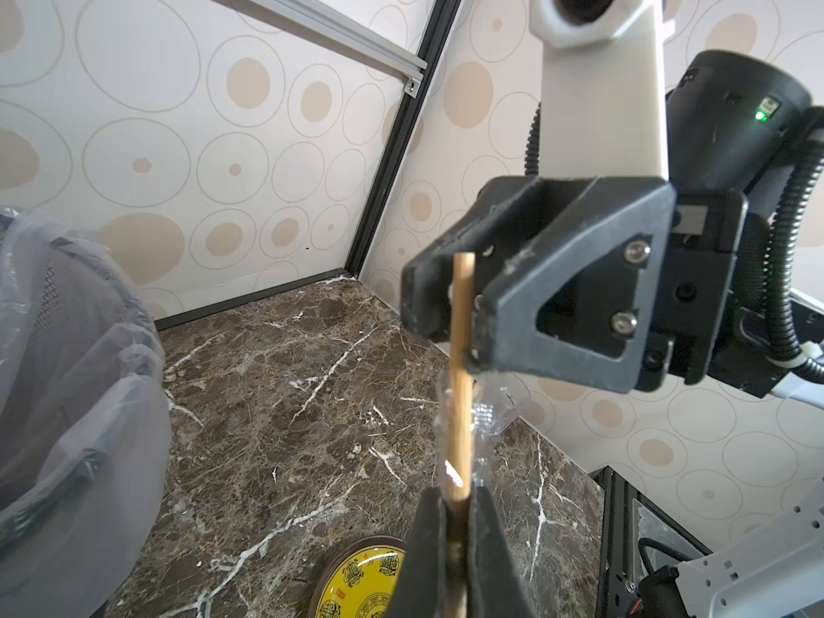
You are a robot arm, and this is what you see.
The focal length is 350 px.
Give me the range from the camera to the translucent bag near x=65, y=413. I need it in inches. 8.9 inches
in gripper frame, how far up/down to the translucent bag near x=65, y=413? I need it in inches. 2.8 inches down
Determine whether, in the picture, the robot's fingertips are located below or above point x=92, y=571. above
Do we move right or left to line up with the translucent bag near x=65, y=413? left
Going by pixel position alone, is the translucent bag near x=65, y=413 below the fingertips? no
